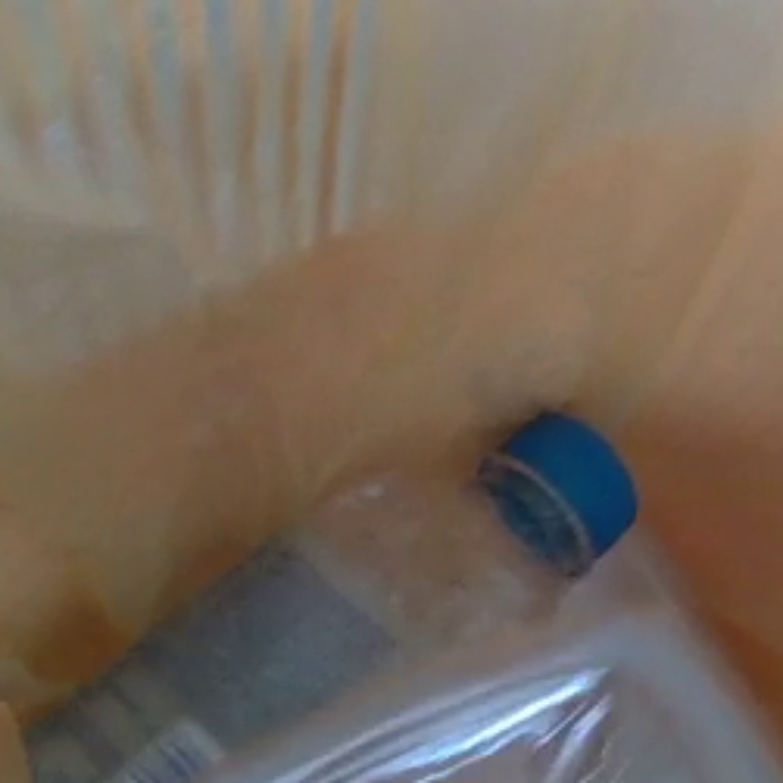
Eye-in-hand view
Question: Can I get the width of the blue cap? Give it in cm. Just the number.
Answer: 3.1

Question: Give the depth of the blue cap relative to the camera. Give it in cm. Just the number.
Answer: 25.3

